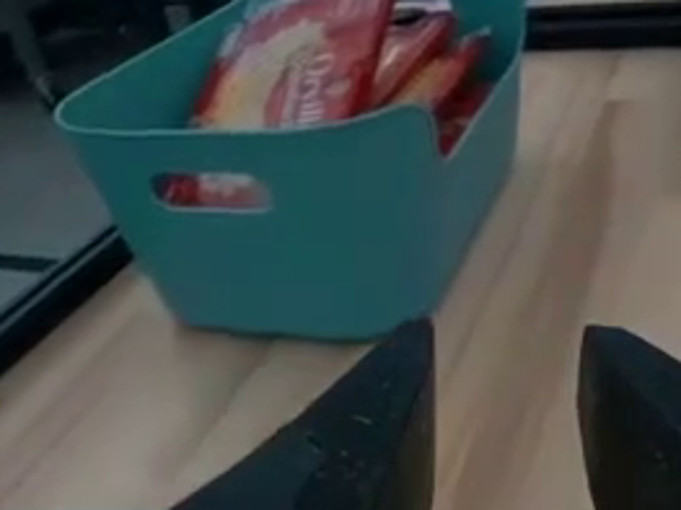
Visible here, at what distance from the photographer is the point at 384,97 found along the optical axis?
463 millimetres

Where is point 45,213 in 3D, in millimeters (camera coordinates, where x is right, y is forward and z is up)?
(-924, 2785, 135)

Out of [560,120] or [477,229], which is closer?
[477,229]

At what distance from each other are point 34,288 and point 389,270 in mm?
225

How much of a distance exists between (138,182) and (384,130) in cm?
11.7

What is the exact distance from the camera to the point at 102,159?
38.7cm

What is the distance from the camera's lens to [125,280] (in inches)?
19.92

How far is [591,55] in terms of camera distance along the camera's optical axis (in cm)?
68.9

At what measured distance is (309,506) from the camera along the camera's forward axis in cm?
6.3

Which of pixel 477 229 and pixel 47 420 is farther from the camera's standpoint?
pixel 477 229

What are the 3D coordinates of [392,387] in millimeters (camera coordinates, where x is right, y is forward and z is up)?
(5, 84, -13)

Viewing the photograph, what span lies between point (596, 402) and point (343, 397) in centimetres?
3.1

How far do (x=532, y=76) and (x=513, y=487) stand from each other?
440mm

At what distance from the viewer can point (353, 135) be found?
0.338m

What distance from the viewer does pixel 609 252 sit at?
433 mm

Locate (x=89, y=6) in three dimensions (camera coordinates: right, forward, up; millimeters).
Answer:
(-1099, 3827, 1106)

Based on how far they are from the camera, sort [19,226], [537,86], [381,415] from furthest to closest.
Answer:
[19,226]
[537,86]
[381,415]

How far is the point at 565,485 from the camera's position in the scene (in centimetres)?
30.7

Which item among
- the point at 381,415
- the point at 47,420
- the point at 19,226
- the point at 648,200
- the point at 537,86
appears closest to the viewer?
the point at 381,415

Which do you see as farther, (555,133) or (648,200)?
(555,133)

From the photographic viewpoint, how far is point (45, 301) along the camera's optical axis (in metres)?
0.485

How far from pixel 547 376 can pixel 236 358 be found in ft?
0.496

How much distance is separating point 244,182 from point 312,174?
41mm
